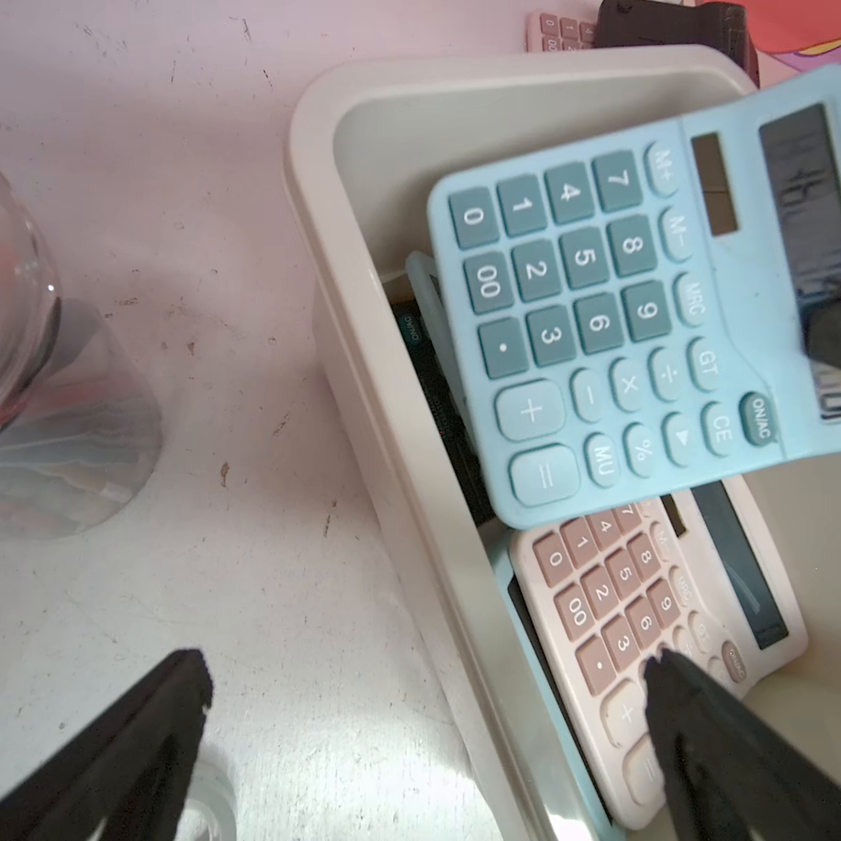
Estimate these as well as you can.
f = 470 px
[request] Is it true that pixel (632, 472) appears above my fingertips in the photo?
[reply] Yes.
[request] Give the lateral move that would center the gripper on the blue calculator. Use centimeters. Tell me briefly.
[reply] I'd say 8.3 cm to the right.
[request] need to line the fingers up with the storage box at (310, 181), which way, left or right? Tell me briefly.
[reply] left
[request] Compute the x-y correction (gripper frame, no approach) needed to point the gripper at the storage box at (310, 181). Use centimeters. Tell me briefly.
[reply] It's 2.9 cm to the left and 8.3 cm up.
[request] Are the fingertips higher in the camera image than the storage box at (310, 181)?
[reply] No.
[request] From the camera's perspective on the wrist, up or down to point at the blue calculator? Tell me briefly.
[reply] Move up in the image.
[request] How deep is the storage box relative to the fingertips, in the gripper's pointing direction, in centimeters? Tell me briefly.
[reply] Looks like 7.5 cm.
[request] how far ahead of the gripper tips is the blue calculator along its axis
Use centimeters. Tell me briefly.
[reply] 10.4 cm or so.
